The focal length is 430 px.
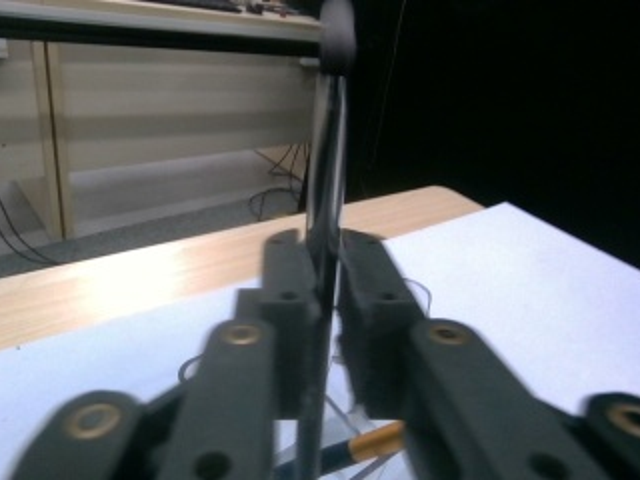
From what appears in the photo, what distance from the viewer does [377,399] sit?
8.0 centimetres

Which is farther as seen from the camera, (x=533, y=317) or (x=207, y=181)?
(x=207, y=181)

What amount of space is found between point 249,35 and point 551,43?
0.750 meters

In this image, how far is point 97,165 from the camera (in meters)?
1.331

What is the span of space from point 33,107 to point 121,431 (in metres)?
1.355

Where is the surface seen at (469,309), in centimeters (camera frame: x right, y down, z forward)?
(13.0, 6.1, 39.5)

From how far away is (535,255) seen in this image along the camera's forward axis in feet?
1.699

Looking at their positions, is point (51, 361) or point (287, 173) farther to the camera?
point (287, 173)

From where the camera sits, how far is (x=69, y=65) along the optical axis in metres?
1.124

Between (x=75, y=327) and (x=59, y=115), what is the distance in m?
1.130

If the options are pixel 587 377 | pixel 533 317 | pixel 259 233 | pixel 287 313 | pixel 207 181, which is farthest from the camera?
pixel 207 181

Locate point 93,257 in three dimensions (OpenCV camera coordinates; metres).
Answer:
(-0.760, 0.057, 1.379)

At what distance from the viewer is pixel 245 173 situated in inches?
79.81

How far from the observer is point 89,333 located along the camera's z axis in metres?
0.267

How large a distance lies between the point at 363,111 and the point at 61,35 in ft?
3.071

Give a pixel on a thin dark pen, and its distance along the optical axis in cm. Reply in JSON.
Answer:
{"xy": [339, 457], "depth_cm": 12.5}

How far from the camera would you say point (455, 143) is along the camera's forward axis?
1366 millimetres

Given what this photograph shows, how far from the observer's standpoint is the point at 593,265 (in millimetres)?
529
